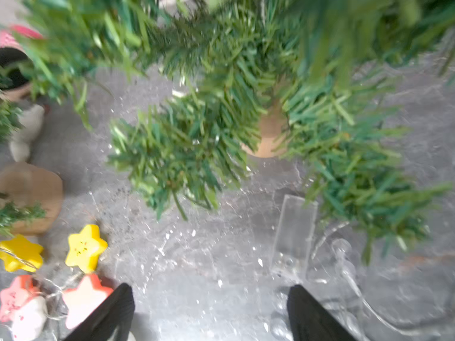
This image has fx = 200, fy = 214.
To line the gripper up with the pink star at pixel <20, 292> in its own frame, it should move 0.275 m to the left and 0.174 m down.
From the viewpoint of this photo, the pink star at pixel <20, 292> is 0.283 m away.
